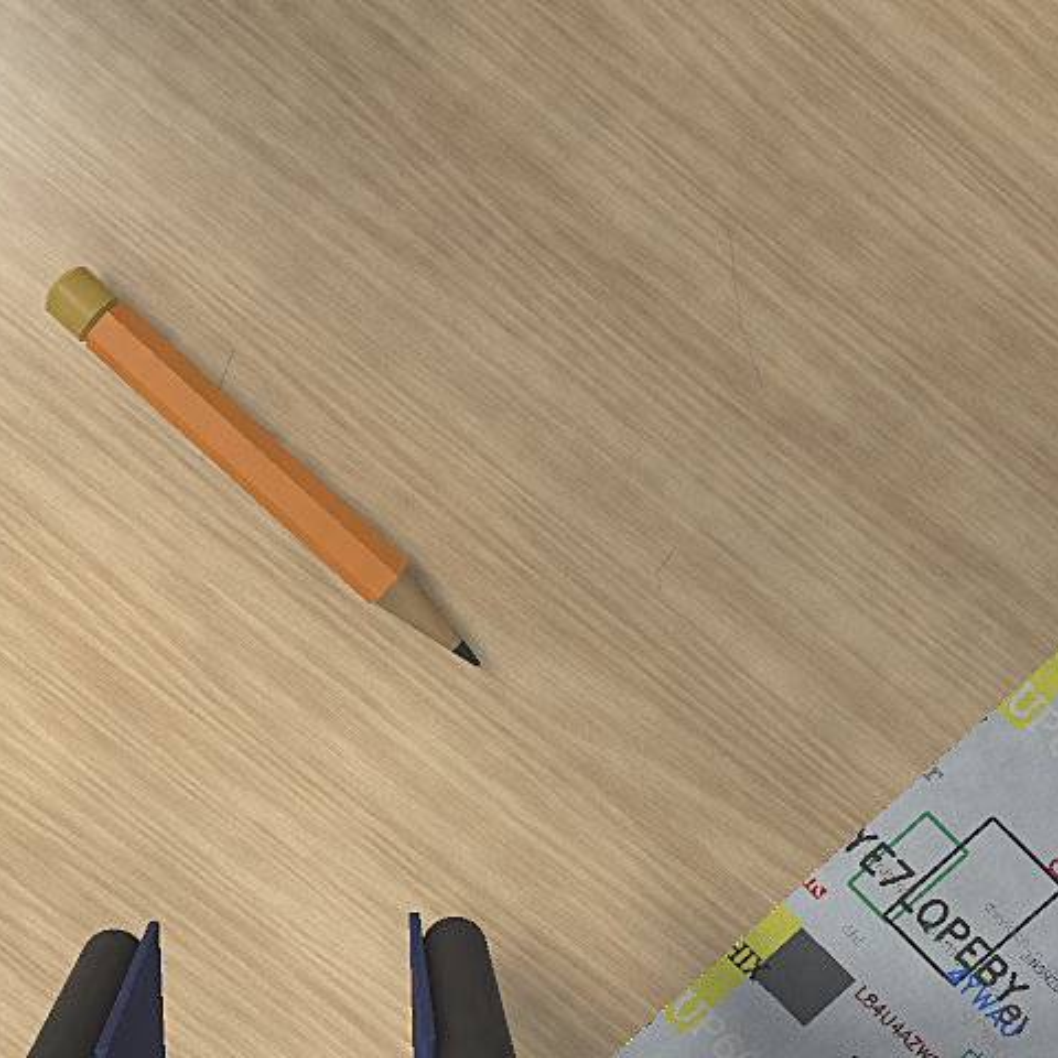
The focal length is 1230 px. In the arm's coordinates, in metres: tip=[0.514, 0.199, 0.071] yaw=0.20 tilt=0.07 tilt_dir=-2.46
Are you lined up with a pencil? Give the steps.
Pencil: pixel (245, 452)
Where the gripper would land: (338, 773)
Error right in the picture ≈ -0.014 m
Error up in the picture ≈ 0.059 m
Picture right, in the arm's axes = (cos(yaw), sin(yaw)) = (cos(0.20), sin(0.20)) = (0.980, 0.199)
Picture up, in the arm's axes = (-sin(yaw), cos(yaw)) = (-0.199, 0.980)
Move = error right · picture right + error up · picture up = -0.014 · (0.980, 0.199) + 0.059 · (-0.199, 0.980) = (-0.025, 0.055) m
Target = tip + move = (0.514, 0.199) + (-0.025, 0.055) = (0.489, 0.254) m
Distance to move = √((-0.025)² + 0.055²) = 0.060 m
Lined up (within 0.02 m)? 0.060 ≥ 0.02, so no
